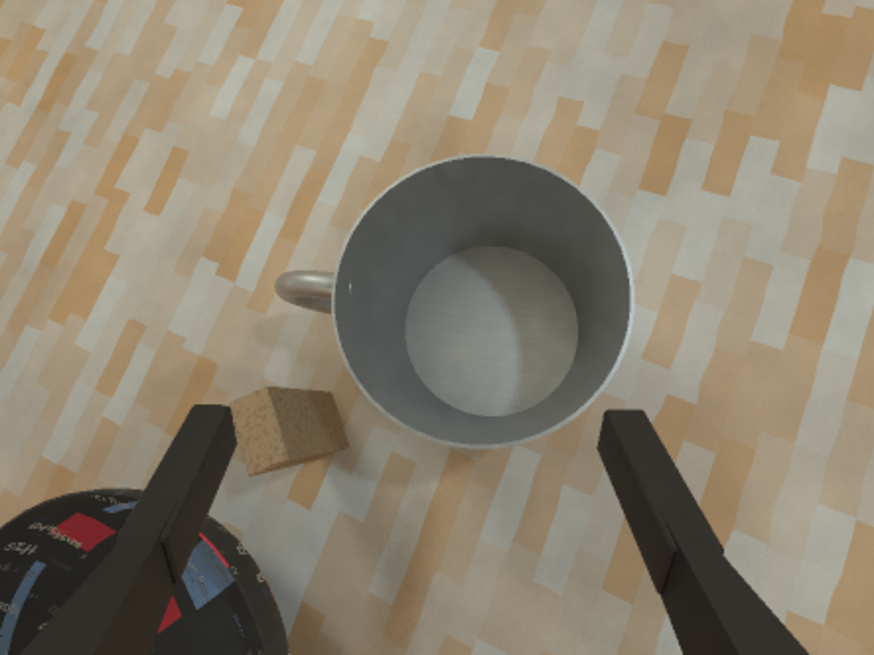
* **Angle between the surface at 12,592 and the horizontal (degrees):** 59 degrees
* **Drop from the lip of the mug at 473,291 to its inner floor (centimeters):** 8 centimetres
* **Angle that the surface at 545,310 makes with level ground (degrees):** 0 degrees
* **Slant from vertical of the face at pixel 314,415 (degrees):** 0 degrees
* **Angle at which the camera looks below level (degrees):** 78 degrees
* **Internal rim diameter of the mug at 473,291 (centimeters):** 9 centimetres
